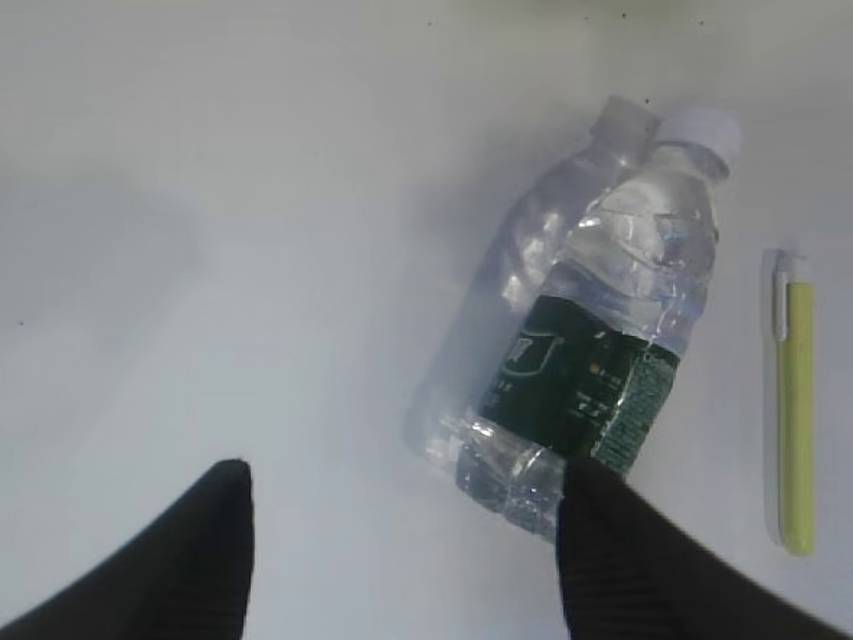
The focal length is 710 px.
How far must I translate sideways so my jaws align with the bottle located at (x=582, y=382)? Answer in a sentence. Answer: The left/right gap between the gripper fingers and the bottle located at (x=582, y=382) measures 6.5 cm right.
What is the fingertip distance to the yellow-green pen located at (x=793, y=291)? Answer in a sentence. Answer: The distance from the fingertips to the yellow-green pen located at (x=793, y=291) is 25.9 cm.
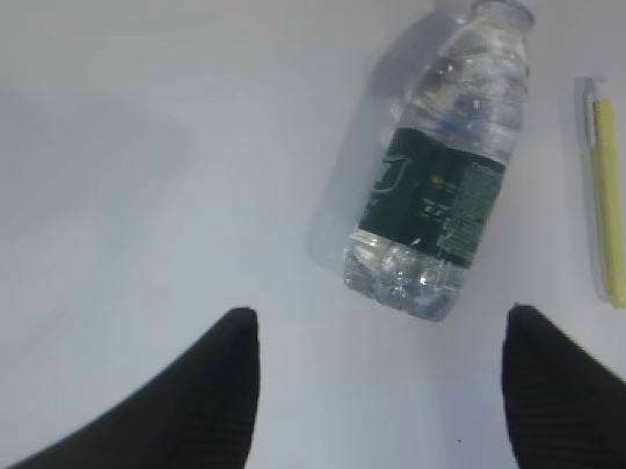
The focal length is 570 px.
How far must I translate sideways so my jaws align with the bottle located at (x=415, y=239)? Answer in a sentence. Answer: The left/right gap between the gripper fingers and the bottle located at (x=415, y=239) measures 1.7 cm right.
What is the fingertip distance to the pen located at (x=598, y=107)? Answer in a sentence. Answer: The distance from the fingertips to the pen located at (x=598, y=107) is 24.6 cm.
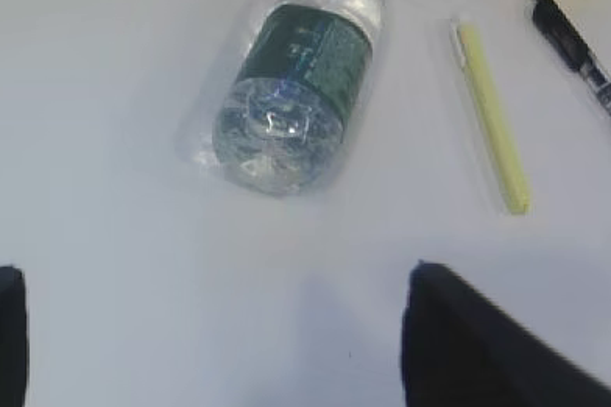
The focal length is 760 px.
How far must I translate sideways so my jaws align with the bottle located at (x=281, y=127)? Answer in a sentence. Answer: The left/right gap between the gripper fingers and the bottle located at (x=281, y=127) measures 3.4 cm right.
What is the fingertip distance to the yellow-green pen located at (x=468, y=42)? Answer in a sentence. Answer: The distance from the fingertips to the yellow-green pen located at (x=468, y=42) is 35.6 cm.
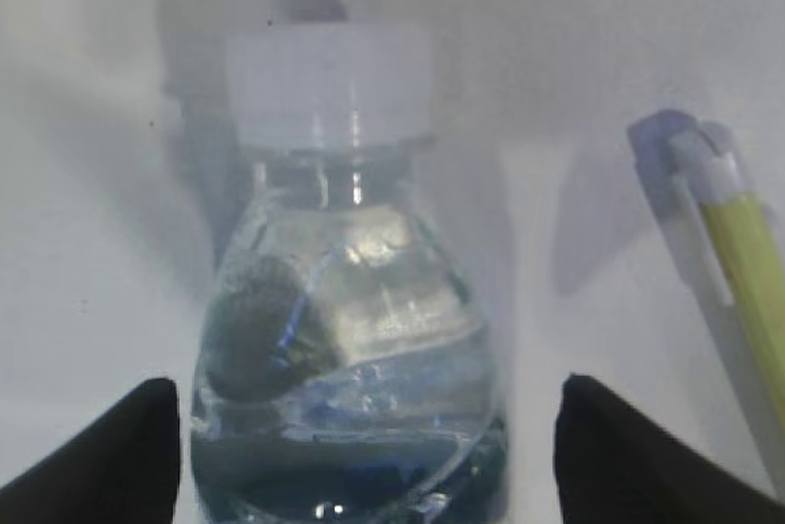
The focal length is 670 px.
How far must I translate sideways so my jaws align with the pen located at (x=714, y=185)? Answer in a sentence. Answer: The left/right gap between the gripper fingers and the pen located at (x=714, y=185) measures 6.7 cm right.
